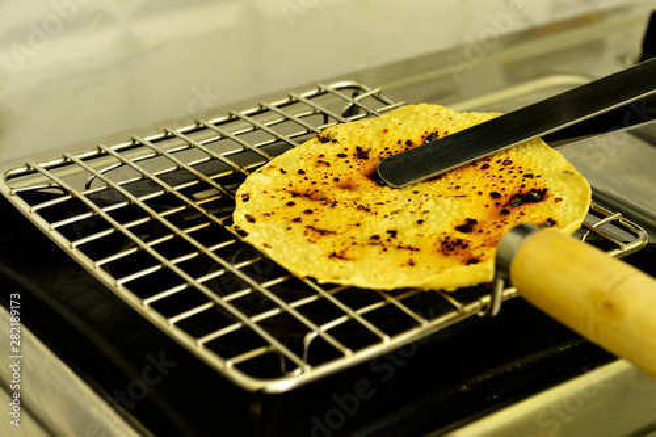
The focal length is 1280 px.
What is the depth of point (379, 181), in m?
0.508
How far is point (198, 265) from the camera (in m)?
0.487
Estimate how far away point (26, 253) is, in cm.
51.2
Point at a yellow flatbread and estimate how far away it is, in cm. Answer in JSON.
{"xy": [404, 222], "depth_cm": 48.1}
